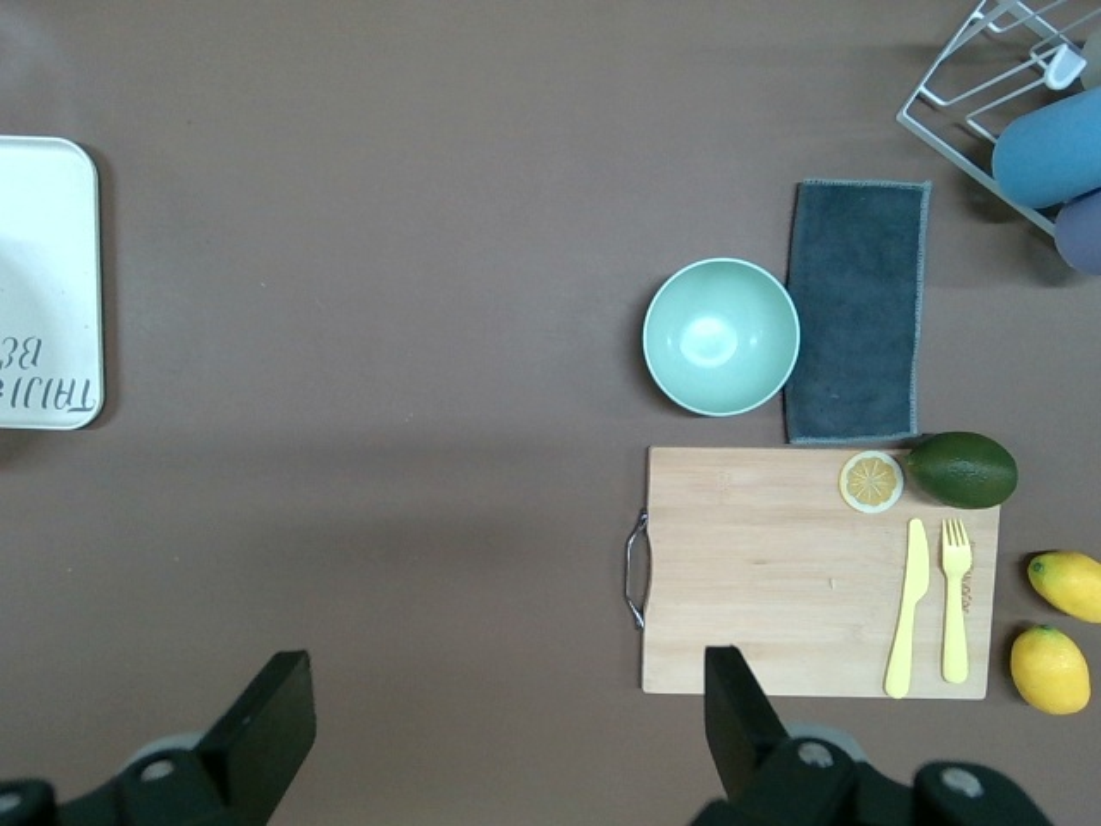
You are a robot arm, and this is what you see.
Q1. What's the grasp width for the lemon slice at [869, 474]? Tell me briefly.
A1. Approximately 2.3 inches.

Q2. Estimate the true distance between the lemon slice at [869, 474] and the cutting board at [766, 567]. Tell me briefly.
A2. The distance is about 5.0 inches.

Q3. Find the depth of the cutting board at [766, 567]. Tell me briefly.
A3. Looks like 24.4 inches.

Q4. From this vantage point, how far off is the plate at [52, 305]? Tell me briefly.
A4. Close to 24.2 inches.

